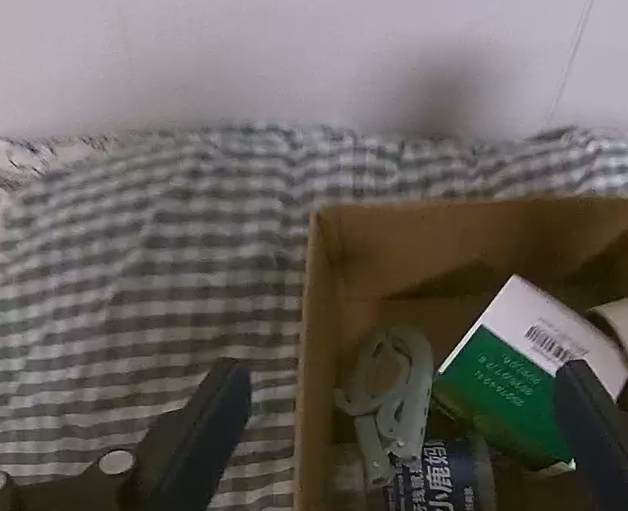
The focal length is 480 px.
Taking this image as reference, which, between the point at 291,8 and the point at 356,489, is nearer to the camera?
the point at 356,489

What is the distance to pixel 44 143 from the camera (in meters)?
0.38

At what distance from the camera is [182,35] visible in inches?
13.26

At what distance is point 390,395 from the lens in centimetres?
24.8

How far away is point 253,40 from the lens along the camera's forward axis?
13.65 inches

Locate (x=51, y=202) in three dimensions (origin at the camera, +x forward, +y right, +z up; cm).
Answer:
(33.6, -20.8, 3.8)

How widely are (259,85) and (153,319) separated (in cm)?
20.5

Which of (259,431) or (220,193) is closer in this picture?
(259,431)

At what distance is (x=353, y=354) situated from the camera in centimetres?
31.0

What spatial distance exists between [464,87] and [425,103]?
0.04 metres

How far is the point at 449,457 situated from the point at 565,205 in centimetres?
15.6

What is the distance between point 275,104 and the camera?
1.293 feet

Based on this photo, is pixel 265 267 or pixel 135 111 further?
pixel 135 111

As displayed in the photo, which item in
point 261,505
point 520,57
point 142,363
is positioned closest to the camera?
point 261,505

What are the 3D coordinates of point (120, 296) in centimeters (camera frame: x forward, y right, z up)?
(29.6, -12.7, -2.7)

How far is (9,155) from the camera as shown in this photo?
1.237 feet

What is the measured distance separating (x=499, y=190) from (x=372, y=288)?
0.13 meters

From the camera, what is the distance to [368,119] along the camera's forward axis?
41.2 cm

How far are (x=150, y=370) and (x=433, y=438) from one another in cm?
17.9

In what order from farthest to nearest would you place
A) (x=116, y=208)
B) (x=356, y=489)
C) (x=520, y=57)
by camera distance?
1. (x=520, y=57)
2. (x=116, y=208)
3. (x=356, y=489)

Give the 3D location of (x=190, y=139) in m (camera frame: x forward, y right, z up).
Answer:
(0.362, -0.099, 0.089)

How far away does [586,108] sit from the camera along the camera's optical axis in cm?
40.5

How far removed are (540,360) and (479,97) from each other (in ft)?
0.87
